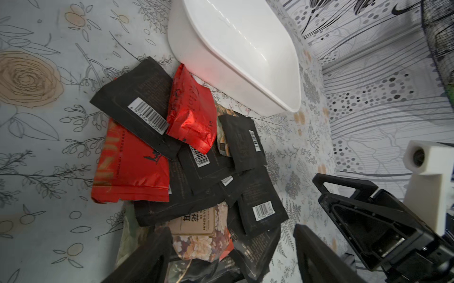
Query: If the image is read out row by row starting from the top, is the floral tan sachet at (196, 235) reached before the shiny red sachet at (191, 115)?
Result: no
Query: Sorting by position in the frame with the lowest in the image listed first, which of the floral tan sachet at (196, 235) or the shiny red sachet at (191, 115) comes first?
Result: the floral tan sachet
